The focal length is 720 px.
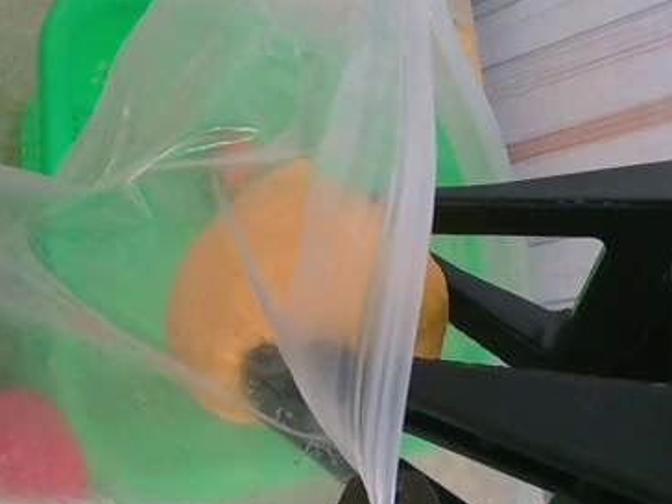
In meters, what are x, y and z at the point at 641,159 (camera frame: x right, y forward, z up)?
(0.346, 0.797, 0.105)

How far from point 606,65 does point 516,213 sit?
2.481ft

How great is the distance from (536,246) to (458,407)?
0.801m

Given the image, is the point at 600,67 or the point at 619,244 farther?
the point at 600,67

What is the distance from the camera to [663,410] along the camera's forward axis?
10.0cm

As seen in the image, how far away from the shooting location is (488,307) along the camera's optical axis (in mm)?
182

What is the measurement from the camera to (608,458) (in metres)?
0.095

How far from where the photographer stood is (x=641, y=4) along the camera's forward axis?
2.628ft

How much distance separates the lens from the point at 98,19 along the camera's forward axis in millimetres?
360

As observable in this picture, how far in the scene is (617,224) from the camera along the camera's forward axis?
146 millimetres

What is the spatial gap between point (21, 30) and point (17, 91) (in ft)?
0.122

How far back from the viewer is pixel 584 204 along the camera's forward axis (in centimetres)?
14.5

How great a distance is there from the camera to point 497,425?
0.334ft

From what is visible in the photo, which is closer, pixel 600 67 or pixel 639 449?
pixel 639 449

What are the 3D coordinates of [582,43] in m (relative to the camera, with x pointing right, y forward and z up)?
(0.295, 0.844, 0.249)

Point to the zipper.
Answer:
[408, 189]

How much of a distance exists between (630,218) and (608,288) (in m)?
0.019
